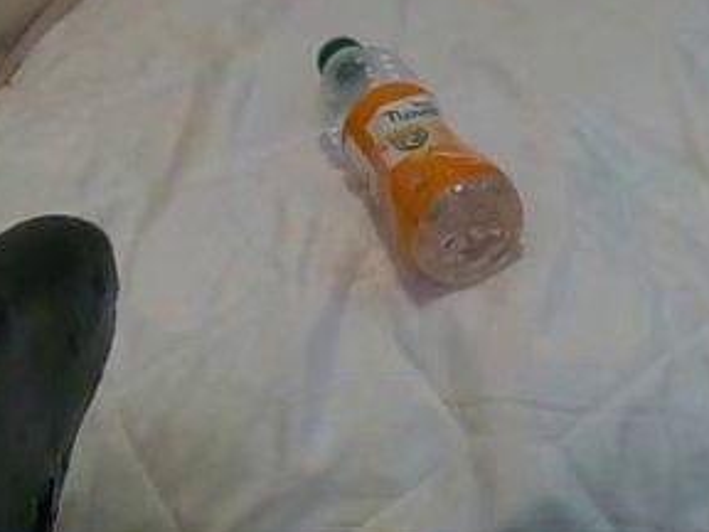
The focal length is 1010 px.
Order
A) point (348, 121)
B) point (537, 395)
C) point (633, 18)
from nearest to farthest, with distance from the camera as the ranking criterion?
1. point (537, 395)
2. point (348, 121)
3. point (633, 18)

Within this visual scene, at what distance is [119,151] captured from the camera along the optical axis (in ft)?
1.935

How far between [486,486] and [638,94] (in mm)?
286

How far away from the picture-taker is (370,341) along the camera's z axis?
0.452m

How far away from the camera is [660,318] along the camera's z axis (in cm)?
43.6

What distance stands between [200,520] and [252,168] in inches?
8.29

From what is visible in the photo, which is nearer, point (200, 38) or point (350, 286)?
point (350, 286)

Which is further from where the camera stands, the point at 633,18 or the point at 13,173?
the point at 633,18

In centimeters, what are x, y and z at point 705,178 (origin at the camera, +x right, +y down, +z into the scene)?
(18.2, -4.5, 51.0)

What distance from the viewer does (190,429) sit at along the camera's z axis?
431mm

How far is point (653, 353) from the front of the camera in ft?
1.393

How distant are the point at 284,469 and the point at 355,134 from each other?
0.178 meters

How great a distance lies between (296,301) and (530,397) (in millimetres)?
119

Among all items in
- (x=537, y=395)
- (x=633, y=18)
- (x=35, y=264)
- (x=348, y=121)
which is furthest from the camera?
(x=633, y=18)

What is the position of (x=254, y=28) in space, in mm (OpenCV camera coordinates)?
(-73, -175, 716)

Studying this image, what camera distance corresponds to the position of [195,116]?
24.14 inches

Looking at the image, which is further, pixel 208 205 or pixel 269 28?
pixel 269 28

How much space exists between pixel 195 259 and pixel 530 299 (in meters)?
0.165

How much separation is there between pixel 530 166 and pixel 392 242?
3.84 inches

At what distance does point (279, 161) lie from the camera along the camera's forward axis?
0.560 metres

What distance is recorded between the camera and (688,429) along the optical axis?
0.403 m

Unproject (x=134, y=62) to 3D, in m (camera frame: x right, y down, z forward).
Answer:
(-0.155, -0.143, 0.689)

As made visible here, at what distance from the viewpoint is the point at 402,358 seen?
442 mm
